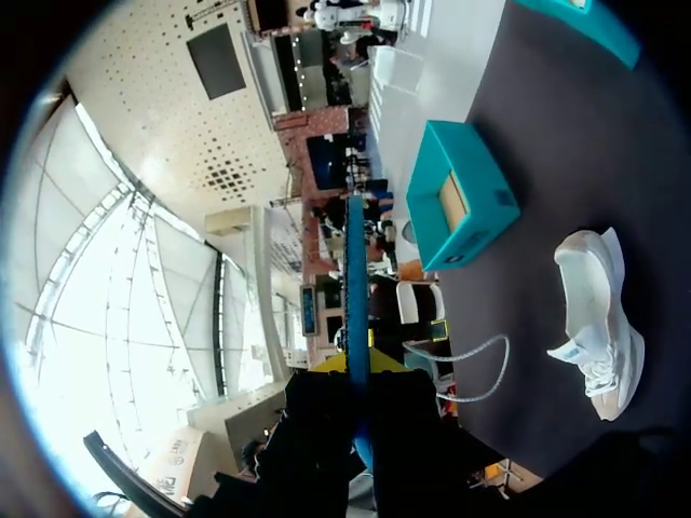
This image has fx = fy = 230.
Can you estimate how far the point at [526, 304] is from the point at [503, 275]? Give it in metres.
0.105

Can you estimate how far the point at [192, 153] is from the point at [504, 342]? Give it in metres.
8.205

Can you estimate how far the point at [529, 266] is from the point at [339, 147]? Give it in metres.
6.527

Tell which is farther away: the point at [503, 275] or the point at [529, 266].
point at [503, 275]

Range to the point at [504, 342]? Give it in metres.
0.488

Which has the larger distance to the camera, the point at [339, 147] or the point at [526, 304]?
point at [339, 147]

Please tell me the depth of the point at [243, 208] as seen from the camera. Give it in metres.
6.832

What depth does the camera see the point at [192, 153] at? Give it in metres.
5.050

